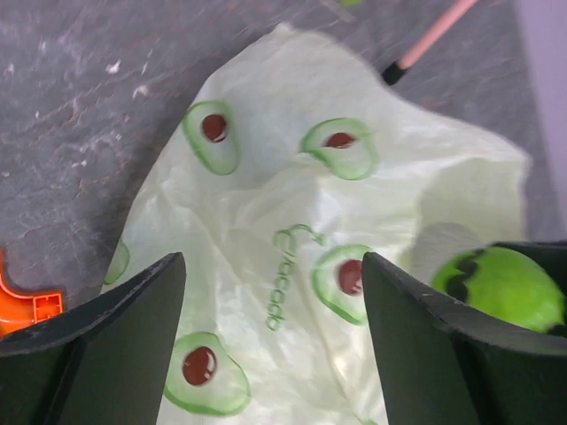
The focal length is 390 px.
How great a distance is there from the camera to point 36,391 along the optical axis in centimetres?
5.7

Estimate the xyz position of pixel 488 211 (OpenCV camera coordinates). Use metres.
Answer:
(0.157, -0.001, 0.294)

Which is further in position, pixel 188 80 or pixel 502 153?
pixel 188 80

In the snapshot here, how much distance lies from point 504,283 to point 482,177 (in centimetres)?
8.7

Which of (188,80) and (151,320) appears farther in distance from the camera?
(188,80)

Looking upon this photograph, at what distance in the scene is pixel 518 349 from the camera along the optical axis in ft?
0.193

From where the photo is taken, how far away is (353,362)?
0.241 metres

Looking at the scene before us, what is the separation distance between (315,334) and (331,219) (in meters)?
0.075

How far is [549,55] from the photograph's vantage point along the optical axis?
58.8 centimetres

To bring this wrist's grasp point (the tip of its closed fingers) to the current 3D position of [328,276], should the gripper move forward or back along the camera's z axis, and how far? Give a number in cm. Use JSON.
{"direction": "forward", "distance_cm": 8.6}

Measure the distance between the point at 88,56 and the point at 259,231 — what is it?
180mm

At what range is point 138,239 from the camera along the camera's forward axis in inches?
10.00

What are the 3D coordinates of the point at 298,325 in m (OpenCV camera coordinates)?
(0.009, 0.073, 0.247)

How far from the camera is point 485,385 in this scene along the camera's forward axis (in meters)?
0.062

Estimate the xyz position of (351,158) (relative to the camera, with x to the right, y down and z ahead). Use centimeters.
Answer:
(4.2, -3.4, 23.9)

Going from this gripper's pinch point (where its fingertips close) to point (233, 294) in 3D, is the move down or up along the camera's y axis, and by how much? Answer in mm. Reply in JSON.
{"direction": "down", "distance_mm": 34}

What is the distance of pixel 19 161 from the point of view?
0.252m

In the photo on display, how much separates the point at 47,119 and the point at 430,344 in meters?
0.279

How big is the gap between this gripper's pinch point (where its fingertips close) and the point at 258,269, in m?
0.106

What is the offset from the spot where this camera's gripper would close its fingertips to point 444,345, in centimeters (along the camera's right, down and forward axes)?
(3.7, 0.8, -7.2)

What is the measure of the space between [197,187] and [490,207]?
0.222 m

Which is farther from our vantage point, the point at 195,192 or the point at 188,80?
the point at 188,80

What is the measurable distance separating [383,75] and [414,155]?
21.5cm

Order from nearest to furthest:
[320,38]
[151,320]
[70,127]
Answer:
1. [151,320]
2. [70,127]
3. [320,38]

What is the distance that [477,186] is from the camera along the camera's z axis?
10.99 inches

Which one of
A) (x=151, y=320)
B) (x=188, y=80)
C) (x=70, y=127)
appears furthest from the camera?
(x=188, y=80)

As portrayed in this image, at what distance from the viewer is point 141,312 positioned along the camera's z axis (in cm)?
9.9
